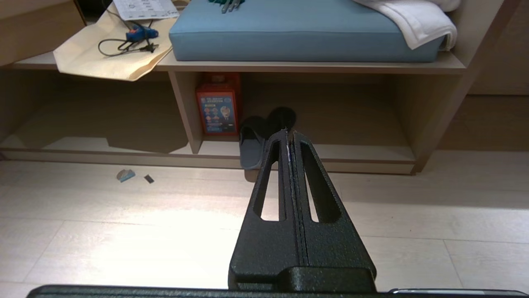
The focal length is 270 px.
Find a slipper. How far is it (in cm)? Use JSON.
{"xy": [282, 117], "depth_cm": 112.2}
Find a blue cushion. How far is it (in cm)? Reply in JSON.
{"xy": [278, 30], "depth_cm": 70.1}
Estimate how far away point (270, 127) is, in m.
1.061
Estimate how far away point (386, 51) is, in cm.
71.2
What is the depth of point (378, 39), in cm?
69.5
